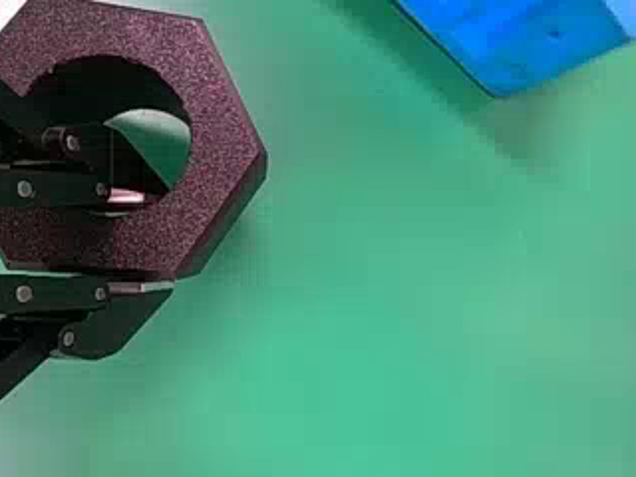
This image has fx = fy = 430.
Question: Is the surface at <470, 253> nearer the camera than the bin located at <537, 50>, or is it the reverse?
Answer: the bin located at <537, 50>

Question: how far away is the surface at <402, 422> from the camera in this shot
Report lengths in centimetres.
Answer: approximately 27.1 centimetres

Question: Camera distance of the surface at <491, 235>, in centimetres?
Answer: approximately 31.1 centimetres

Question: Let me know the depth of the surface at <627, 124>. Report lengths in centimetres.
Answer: approximately 38.7 centimetres

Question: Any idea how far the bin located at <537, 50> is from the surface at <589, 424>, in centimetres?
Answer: approximately 30.3 centimetres

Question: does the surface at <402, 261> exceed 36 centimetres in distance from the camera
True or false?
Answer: false

